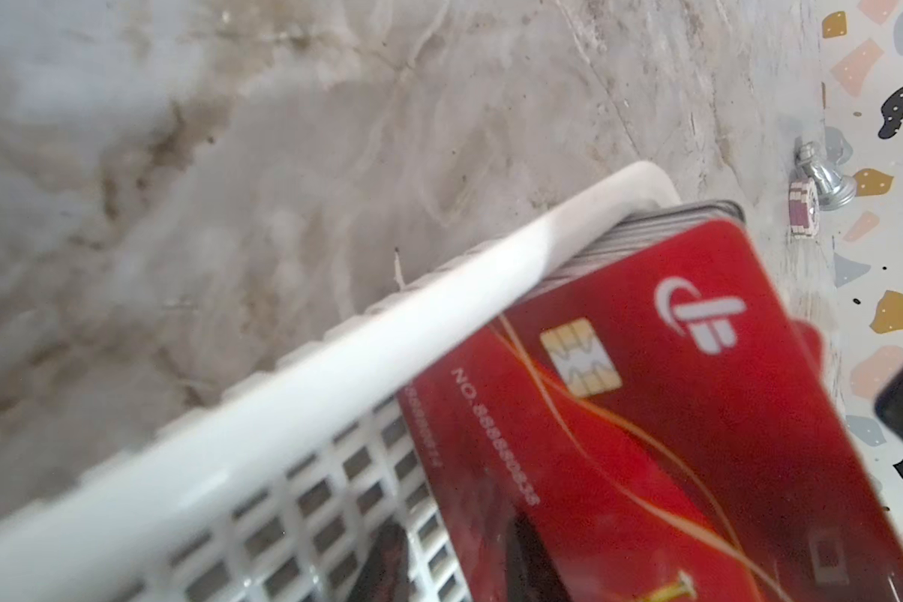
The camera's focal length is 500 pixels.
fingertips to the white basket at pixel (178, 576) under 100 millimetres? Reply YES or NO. YES
